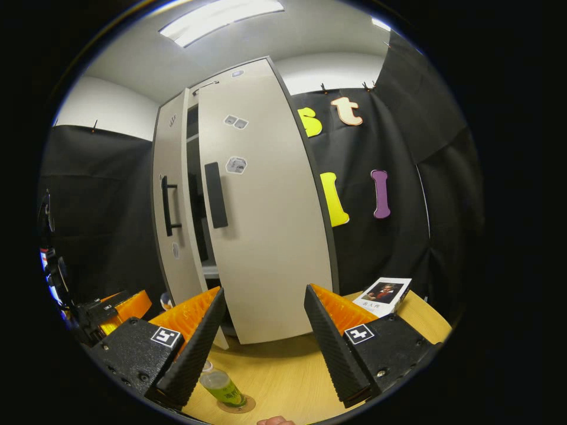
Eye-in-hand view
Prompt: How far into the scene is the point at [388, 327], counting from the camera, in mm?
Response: Approximately 73 millimeters.

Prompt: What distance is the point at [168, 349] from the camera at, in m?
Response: Somewhere near 0.051 meters.

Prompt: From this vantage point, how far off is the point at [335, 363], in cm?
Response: Roughly 6.6 centimeters from the viewpoint.

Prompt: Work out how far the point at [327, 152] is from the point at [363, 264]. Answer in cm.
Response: That's roughly 75.6 centimeters.

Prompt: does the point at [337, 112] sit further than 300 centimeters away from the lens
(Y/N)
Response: N

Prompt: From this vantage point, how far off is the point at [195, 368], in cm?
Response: 5.9 centimeters.

